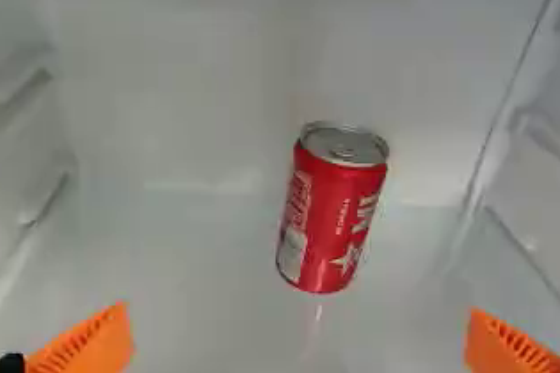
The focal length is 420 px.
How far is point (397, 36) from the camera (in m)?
0.336
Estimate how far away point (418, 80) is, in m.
0.360
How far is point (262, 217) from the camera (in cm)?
40.4
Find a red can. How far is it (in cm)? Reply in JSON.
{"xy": [331, 212], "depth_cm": 25.4}
